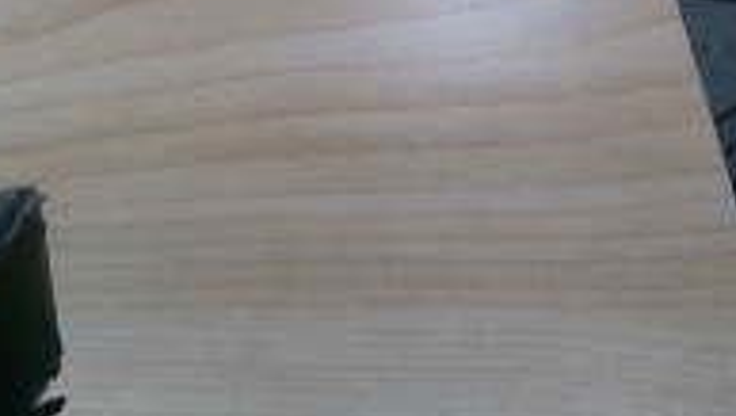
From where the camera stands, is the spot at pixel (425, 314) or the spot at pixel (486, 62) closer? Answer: the spot at pixel (425, 314)
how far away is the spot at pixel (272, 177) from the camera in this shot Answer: 5.7 in
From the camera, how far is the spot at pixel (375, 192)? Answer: 5.6 in
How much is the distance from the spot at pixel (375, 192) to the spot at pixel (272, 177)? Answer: 0.7 in
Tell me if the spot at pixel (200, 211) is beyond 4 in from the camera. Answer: yep
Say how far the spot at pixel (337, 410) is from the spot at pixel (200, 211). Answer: 1.7 in
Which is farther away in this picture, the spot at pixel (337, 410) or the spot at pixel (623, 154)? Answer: the spot at pixel (623, 154)
